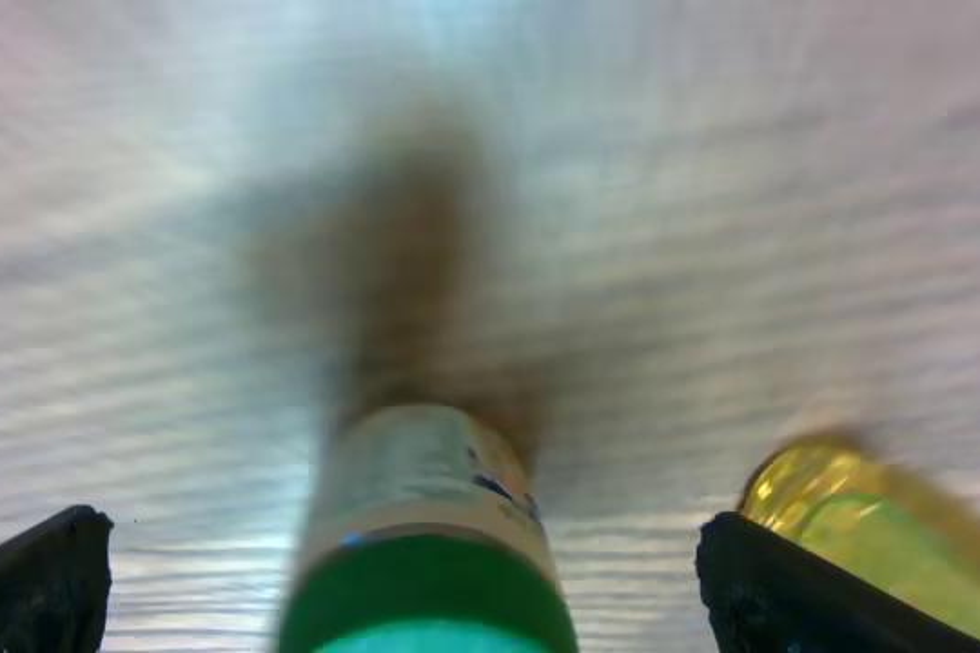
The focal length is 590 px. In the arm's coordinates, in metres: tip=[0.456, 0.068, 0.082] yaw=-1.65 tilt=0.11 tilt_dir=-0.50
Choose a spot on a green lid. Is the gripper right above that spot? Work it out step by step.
Green lid: pixel (418, 592)
Where the gripper would land: (407, 350)
Gap right in the image ~ 0.000 m
Gap up in the image ~ -0.014 m
Image right, in the arm's axes = (cos(yaw), sin(yaw)) = (cos(-1.65), sin(-1.65)) = (-0.079, -0.997)
Image up, in the arm's axes = (-sin(yaw), cos(yaw)) = (0.997, -0.079)
Move = gap right * image right + gap up * image up = 0.000 * (-0.079, -0.997) + (-0.014) * (0.997, -0.079) = (-0.014, 0.001) m
Target = tip + move = (0.456, 0.068) + (-0.014, 0.001) = (0.442, 0.069) m
Distance to move = sqrt((-0.014)**2 + 0.001**2) = 0.014 m
Lined up (within 0.02 m)? 0.014 < 0.02, so yes
